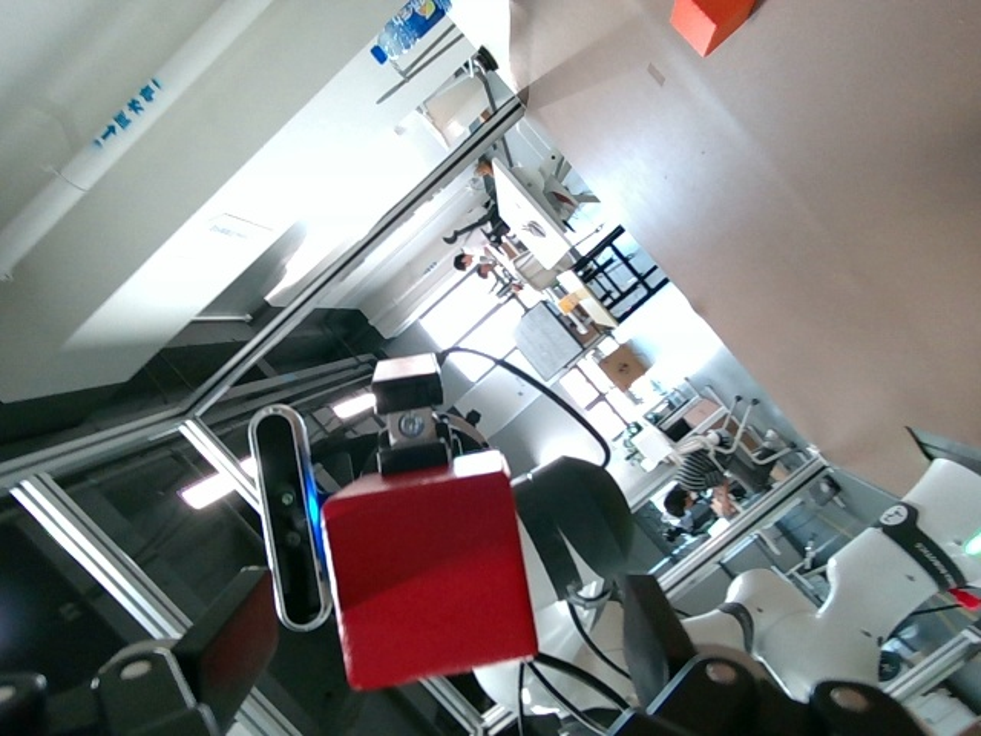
Can you tell me the distance from the gripper's fingers to the red block at (426, 563)? Report lengths in cm. Round it.
Answer:
1 cm
